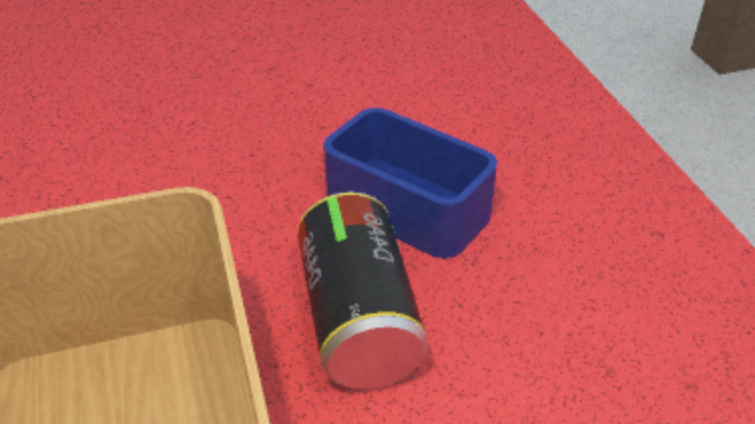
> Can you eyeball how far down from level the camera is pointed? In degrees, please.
about 41 deg
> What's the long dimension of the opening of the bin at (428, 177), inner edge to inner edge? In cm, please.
about 11 cm
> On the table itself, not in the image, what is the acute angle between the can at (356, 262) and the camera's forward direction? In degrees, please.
about 11 deg
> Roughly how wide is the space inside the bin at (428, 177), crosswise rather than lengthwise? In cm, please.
about 6 cm
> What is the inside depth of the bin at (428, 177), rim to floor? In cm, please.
about 5 cm
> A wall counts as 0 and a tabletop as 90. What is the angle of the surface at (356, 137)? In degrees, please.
about 1 deg
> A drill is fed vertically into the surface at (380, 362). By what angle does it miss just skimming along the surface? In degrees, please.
about 0 deg
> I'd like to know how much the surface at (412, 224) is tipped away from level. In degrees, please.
about 90 deg
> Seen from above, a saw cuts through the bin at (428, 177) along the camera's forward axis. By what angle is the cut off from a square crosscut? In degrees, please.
about 36 deg
